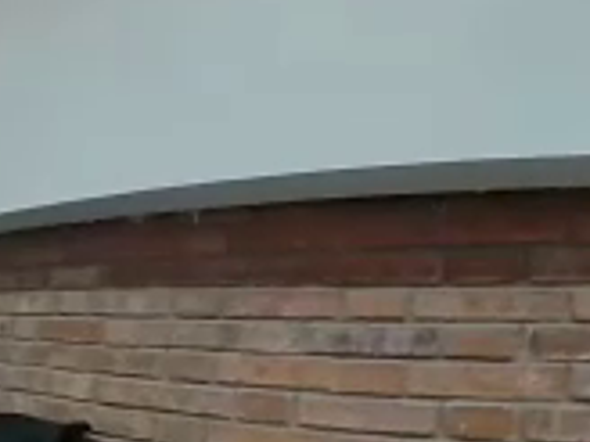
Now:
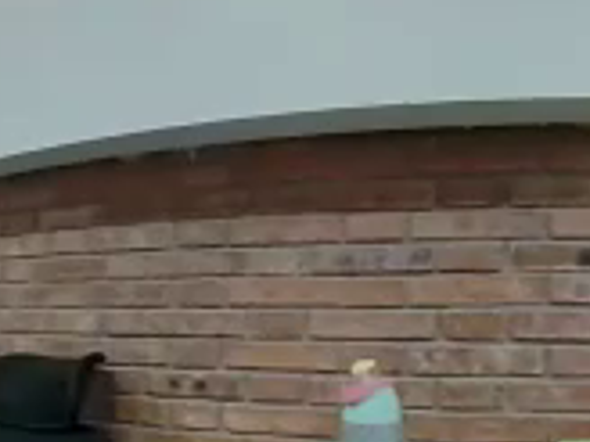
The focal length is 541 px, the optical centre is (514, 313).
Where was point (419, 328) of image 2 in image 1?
[417, 423]
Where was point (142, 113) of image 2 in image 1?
[140, 172]
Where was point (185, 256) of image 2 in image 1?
[179, 326]
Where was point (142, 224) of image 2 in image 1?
[141, 289]
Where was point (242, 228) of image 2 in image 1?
[239, 299]
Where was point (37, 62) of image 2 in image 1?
[53, 117]
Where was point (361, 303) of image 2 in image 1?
[355, 390]
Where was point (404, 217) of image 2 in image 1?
[408, 293]
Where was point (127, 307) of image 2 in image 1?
[120, 375]
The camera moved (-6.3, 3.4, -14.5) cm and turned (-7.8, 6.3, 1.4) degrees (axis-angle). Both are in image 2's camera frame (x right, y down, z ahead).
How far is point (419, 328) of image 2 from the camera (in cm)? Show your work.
In image 1: (417, 423)
Lens distortion: small
Corrected for the turn = (417, 423) rotated by (7.8, -6.3, -1.4) degrees = (358, 353)
Parallax in x = 358 - 419 = -61 px
Pixels from centre = 358 - 514 = -156 px
Depth = (focal length * move right - pixels from centre * move ahead) / parallax = (541 * (-6.3) - (-156) * (-14.5)) / (-61) = (-3408.3 - 2262) / (-61) = -5670.3 / (-61) = 93.0 cm
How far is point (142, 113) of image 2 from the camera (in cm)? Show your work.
In image 1: (140, 172)
Lens distortion: too large to triangulate
Depth by eye: about 86.0 cm
